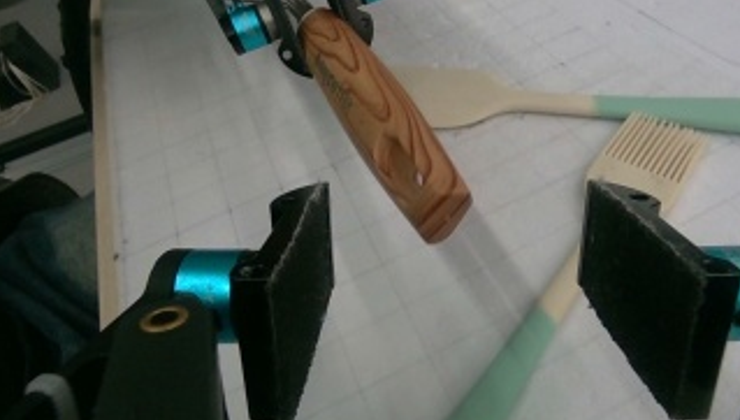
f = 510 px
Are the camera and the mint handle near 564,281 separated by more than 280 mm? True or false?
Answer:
false
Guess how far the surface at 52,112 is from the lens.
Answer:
1533 mm
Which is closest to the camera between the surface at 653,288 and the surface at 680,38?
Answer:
the surface at 653,288
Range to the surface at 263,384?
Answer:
75 mm
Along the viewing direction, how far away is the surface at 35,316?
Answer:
315 mm
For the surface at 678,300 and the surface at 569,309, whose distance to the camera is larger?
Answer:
the surface at 569,309
